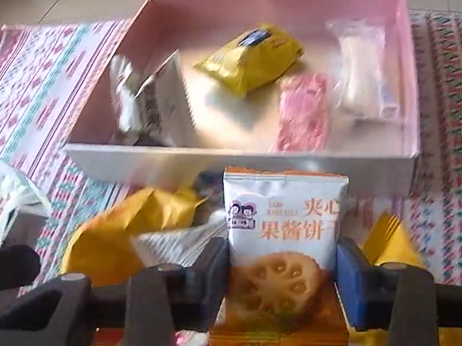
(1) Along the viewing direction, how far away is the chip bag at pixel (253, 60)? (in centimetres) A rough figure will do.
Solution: ~35 cm
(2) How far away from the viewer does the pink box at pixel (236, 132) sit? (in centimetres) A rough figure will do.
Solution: ~34 cm
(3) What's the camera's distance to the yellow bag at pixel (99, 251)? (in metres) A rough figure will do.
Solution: ~0.24 m
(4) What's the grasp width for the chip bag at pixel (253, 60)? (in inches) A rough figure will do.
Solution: ~2 in
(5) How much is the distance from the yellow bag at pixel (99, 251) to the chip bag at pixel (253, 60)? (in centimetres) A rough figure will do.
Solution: ~19 cm
